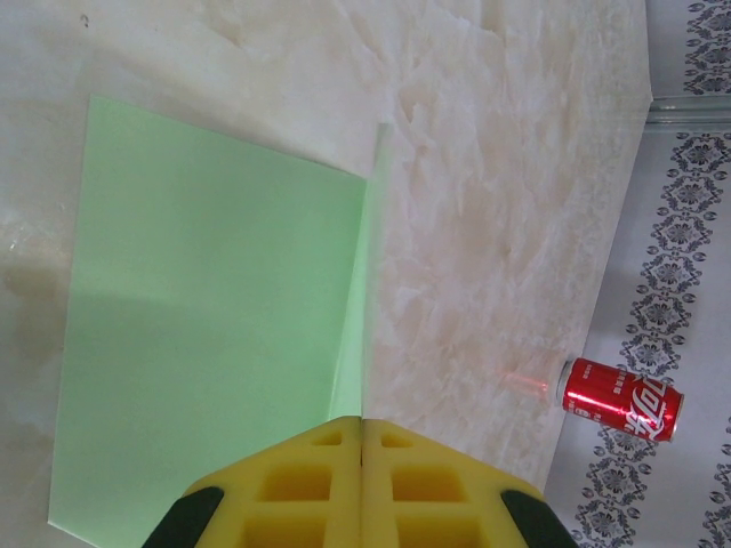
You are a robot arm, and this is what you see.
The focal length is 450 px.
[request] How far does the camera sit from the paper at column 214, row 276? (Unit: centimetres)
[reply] About 12.7 cm from the camera.
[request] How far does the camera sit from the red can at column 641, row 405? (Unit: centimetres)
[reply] About 46.6 cm from the camera.
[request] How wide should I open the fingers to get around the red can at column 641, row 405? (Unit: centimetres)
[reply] About 6.1 cm.
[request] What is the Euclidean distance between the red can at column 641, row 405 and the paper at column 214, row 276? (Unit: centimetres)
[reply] Best guess: 49.7 cm.
